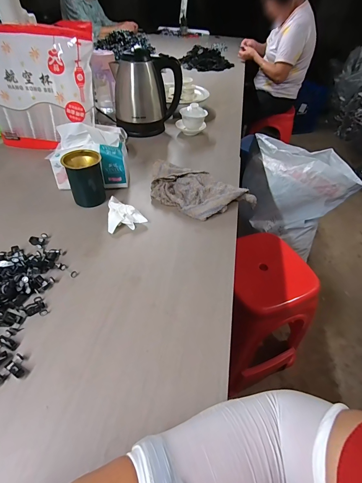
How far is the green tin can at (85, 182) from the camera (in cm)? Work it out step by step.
Edge pixels: (77, 150), (95, 206)
True span: about 13.1 cm
Apparent span = sqrt((95 - 77)^2 + (206 - 150)^2) = 59 px
Focal length: about 260 px
Depth = focal length * true span / apparent span = 260 * 13.1 / 59 = 57.7 cm
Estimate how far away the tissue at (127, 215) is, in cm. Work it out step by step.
Edge pixels: (107, 220), (147, 221)
True span: about 8.5 cm
Apparent span = sqrt((147 - 107)^2 + (221 - 220)^2) = 40 px
Depth = focal length * true span / apparent span = 260 * 8.5 / 40 = 55.2 cm
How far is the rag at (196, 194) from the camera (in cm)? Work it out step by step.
Edge pixels: (154, 164), (254, 206)
True span: about 24.8 cm
Apparent span = sqrt((254 - 154)^2 + (206 - 164)^2) = 108 px
Depth = focal length * true span / apparent span = 260 * 24.8 / 108 = 59.7 cm
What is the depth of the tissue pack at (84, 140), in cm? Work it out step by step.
Edge pixels: (47, 157), (127, 157)
True span: about 18.6 cm
Apparent span = 127 - 47 = 80 px
Depth = focal length * true span / apparent span = 260 * 18.6 / 80 = 60.5 cm
